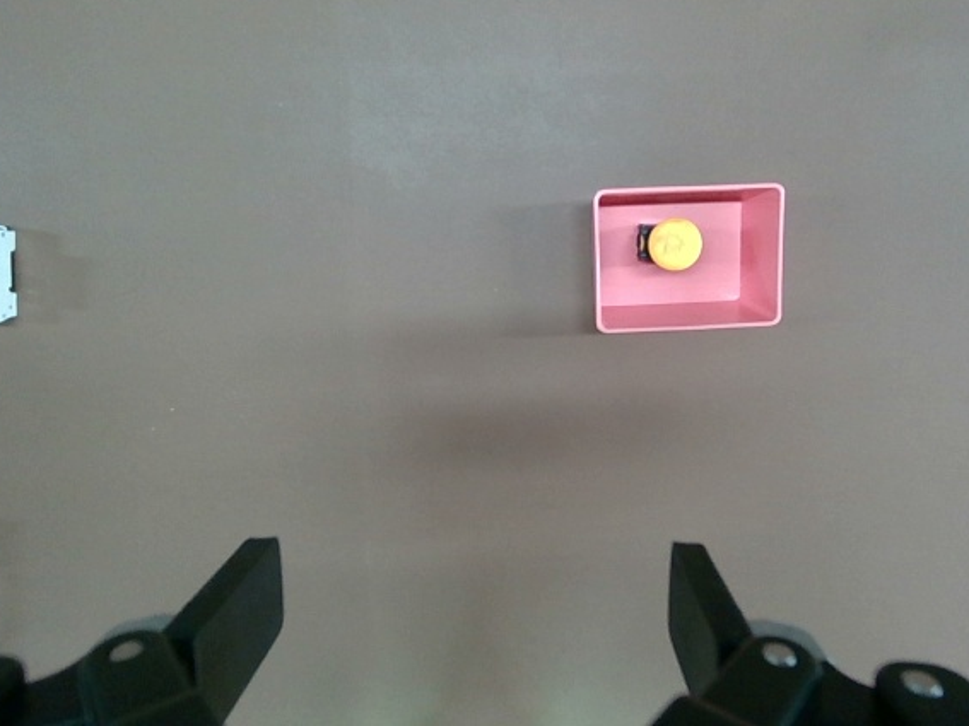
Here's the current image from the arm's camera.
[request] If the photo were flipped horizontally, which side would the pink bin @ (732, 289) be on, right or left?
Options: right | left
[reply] left
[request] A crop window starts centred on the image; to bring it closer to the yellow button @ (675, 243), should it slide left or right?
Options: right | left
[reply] right
